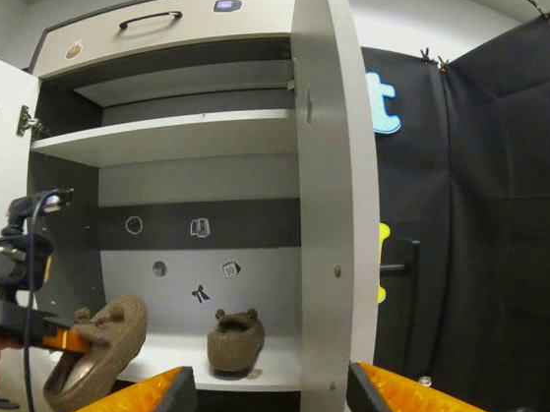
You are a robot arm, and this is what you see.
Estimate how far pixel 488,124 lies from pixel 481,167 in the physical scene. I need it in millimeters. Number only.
183
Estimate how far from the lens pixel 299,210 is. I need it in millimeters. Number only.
715
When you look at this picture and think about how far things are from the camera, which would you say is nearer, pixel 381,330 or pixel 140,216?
pixel 140,216
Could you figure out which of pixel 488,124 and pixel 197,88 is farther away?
pixel 488,124
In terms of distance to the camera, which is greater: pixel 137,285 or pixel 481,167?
pixel 481,167
